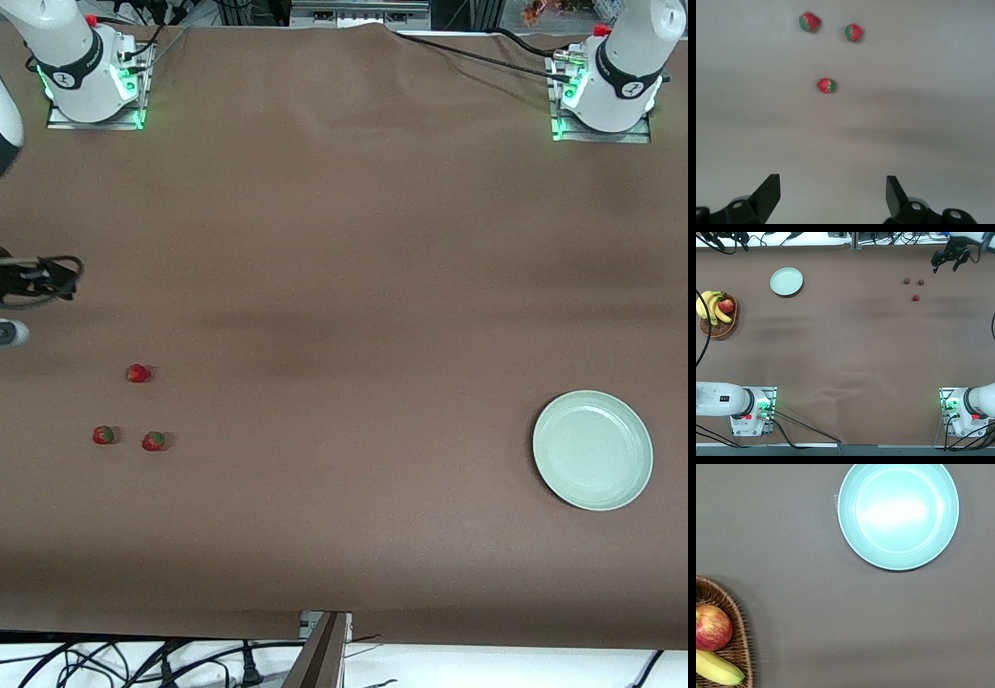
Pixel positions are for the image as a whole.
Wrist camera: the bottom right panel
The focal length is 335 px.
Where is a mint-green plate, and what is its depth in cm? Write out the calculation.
Position in the image: (897, 507)
Endpoints: (836, 508), (959, 508)
Apparent size = 959 − 836 = 123 px
Physical size ≈ 20.0 cm
Depth = focal length × physical size / apparent size = 335 × 20.0 / 123 = 54.5 cm
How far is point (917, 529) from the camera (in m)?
0.559
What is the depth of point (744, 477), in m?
0.553
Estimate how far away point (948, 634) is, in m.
0.592
